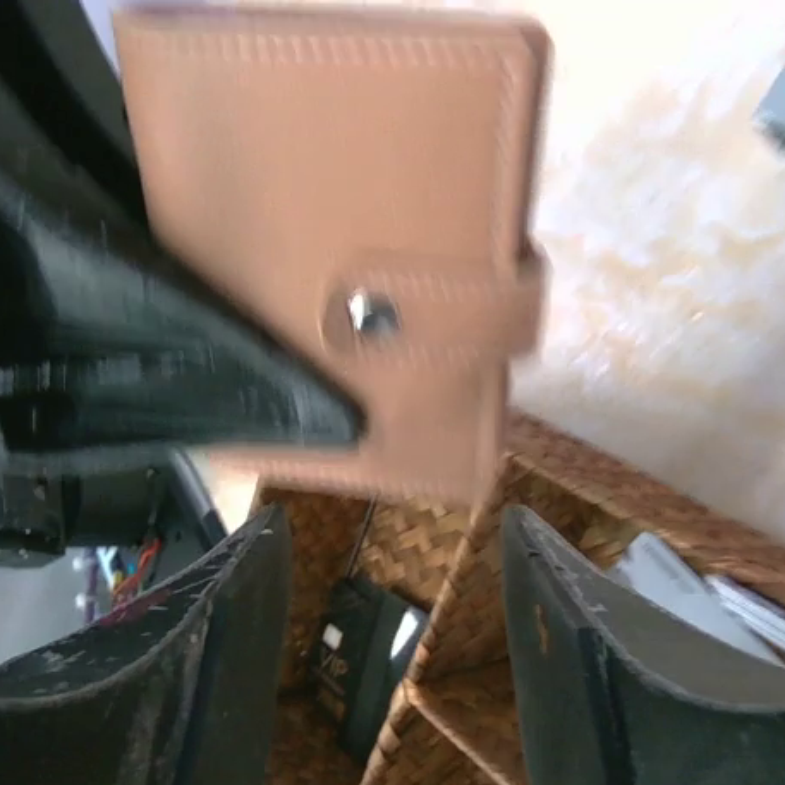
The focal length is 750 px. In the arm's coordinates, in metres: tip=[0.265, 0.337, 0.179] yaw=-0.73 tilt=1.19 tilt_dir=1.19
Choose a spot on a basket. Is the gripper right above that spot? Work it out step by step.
Basket: at (444, 773)
Going straight down, the gripper lands at: (698, 538)
Gap right in the picture ≈ -0.095 m
Gap up in the picture ≈ -0.092 m
Picture right, in the arm's axes = (cos(yaw), sin(yaw)) = (cos(-0.73), sin(-0.73)) = (0.745, -0.667)
Picture up, in the arm's axes = (-sin(yaw), cos(yaw)) = (0.667, 0.745)
Move = gap right × picture right + gap up × picture up = -0.095 × (0.745, -0.667) + (-0.092) × (0.667, 0.745) = (-0.132, -0.005) m
Goal = tip + move = (0.265, 0.337) + (-0.132, -0.005) = (0.133, 0.332) m
Length of the move = √((-0.132)² + (-0.005)²) = 0.132 m
Lined up (within 0.02 m)? 0.132 ≥ 0.02, so no
